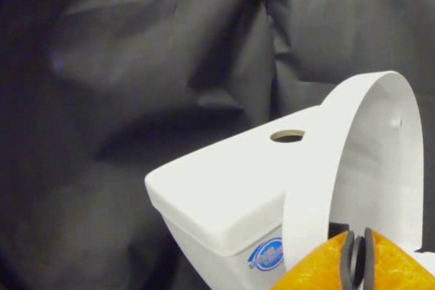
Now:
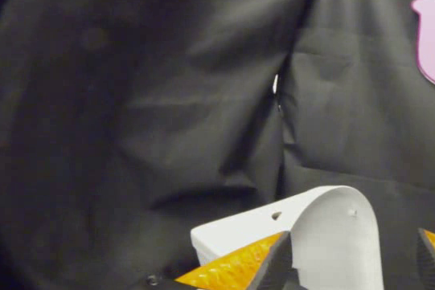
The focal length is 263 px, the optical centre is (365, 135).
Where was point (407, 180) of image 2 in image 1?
[429, 92]
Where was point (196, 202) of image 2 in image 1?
[162, 133]
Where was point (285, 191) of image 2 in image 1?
[282, 110]
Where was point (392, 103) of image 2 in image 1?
[407, 1]
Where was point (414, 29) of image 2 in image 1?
out of view
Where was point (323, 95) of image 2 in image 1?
out of view
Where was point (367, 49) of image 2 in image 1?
out of view
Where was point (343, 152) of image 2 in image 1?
[349, 61]
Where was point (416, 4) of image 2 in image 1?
out of view
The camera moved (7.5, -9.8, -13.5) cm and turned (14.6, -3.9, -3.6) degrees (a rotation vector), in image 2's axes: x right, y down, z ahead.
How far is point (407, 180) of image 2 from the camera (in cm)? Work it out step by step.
Match in image 1: (429, 92)
Lens distortion: too large to triangulate
Depth by eye ≈ 72.3 cm
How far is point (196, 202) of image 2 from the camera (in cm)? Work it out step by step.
Match in image 1: (162, 133)
Lens distortion: too large to triangulate
Depth by eye ≈ 43.7 cm
